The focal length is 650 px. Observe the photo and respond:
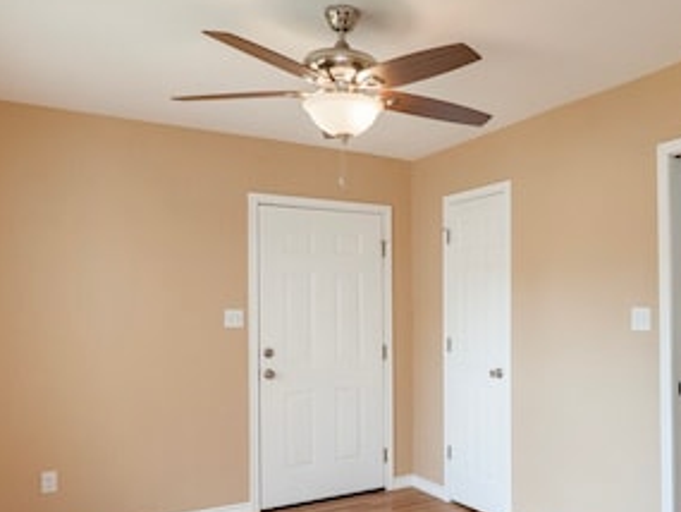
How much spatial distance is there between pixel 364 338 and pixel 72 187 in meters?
2.00

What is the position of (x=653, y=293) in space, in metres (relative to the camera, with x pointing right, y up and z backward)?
(1.50, -0.17, -2.87)

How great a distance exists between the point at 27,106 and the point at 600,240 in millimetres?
3229

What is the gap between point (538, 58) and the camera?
2.92m

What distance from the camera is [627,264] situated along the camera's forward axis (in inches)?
120

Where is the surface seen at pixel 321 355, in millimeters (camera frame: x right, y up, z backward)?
(-92, -703, -4641)

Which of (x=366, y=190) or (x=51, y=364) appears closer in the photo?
(x=51, y=364)

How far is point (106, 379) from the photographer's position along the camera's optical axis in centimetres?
416

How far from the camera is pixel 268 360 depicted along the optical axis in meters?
4.51

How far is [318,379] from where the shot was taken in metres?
4.62

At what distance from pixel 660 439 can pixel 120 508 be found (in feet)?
10.2

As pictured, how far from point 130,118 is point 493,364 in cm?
263

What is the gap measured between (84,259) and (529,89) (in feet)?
8.85

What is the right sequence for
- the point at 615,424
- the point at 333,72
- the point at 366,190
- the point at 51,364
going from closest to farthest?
1. the point at 333,72
2. the point at 615,424
3. the point at 51,364
4. the point at 366,190

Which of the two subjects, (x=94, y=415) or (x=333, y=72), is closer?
(x=333, y=72)

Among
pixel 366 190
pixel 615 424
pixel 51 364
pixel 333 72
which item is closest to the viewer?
pixel 333 72

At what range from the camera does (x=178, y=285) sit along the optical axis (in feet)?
14.3

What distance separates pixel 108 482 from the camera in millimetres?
4107

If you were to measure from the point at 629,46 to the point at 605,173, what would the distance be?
2.31 feet

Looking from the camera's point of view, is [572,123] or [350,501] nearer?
[572,123]

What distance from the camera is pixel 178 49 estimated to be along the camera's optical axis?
3.15m

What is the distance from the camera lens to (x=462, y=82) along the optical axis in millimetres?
3281

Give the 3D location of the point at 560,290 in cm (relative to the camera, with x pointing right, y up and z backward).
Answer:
(124, -19, -348)
